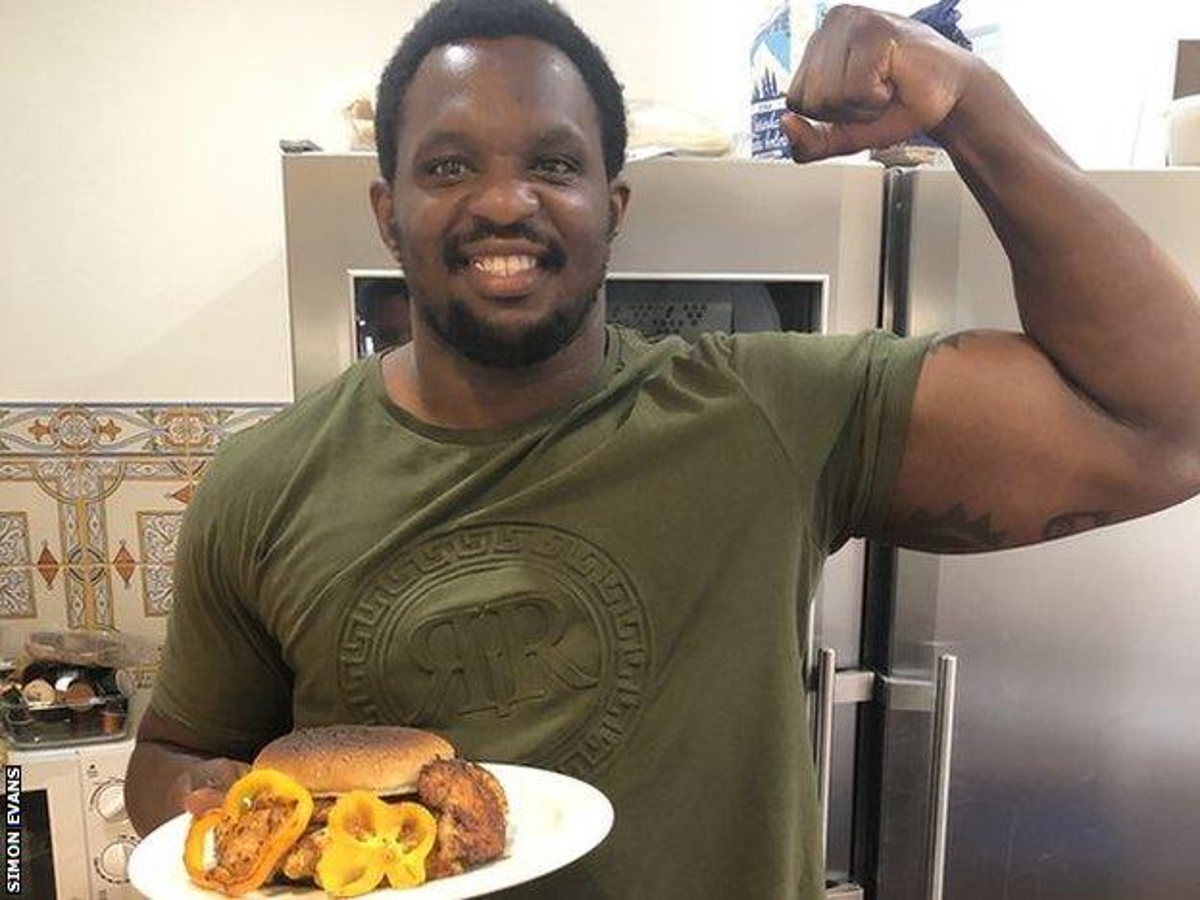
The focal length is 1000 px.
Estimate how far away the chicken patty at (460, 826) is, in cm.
69.6
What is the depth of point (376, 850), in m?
0.670
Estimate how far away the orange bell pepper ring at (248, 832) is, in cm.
69.0
